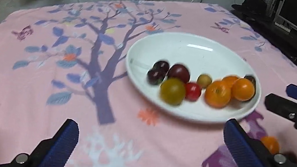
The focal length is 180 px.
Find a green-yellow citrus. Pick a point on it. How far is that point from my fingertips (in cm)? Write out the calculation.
Where the fingertips would meet: at (150, 118), depth ~ 13.1 cm
Green-yellow citrus: at (172, 91), depth ~ 25.1 cm
Forward = object depth - fingertip depth = 25.1 - 13.1 = 12.0 cm
Right of the fingertips ~ 3.1 cm
Down from the fingertips ~ -0.7 cm
Straight-line distance = sqrt(forward**2 + right**2 + down**2) = sqrt(12.0**2 + 3.1**2 + (-0.7)**2) = 12.4 cm
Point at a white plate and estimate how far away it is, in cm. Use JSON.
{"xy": [182, 43], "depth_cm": 40.9}
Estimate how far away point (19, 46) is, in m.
0.337
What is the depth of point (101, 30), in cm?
43.3
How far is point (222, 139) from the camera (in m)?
0.232
